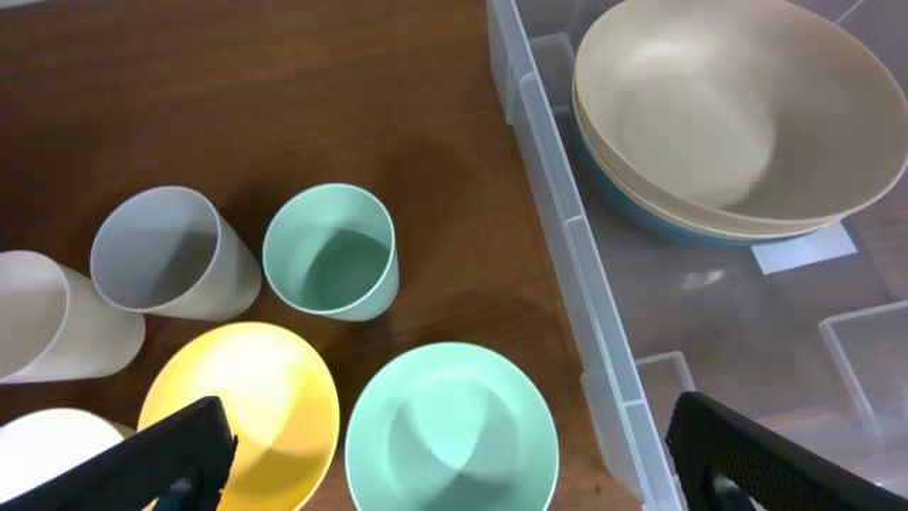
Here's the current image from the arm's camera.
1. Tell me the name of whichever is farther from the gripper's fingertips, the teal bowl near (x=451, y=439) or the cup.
The cup
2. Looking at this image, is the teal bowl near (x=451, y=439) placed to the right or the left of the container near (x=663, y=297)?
Left
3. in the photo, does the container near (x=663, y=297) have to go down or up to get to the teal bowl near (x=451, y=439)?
Down
